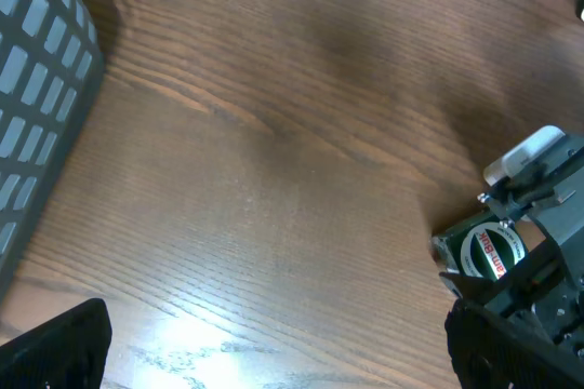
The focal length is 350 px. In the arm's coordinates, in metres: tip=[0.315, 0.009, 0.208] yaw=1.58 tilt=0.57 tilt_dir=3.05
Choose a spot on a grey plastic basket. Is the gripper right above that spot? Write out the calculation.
Grey plastic basket: pixel (14, 57)
Going straight down, the gripper lands at: (258, 259)
Gap right in the image ≈ -0.140 m
Gap up in the image ≈ 0.119 m
Image right, in the arm's axes = (cos(yaw), sin(yaw)) = (cos(1.58), sin(1.58)) = (-0.009, 1.000)
Image up, in the arm's axes = (-sin(yaw), cos(yaw)) = (-1.000, -0.009)
Move = gap right × image right + gap up × image up = -0.140 × (-0.009, 1.000) + 0.119 × (-1.000, -0.009) = (-0.118, -0.141) m
Target = tip + move = (0.315, 0.009) + (-0.118, -0.141) = (0.197, -0.132) m
Distance to move = √((-0.118)² + (-0.141)²) = 0.184 m
Lined up (within 0.02 m)? 0.184 ≥ 0.02, so no
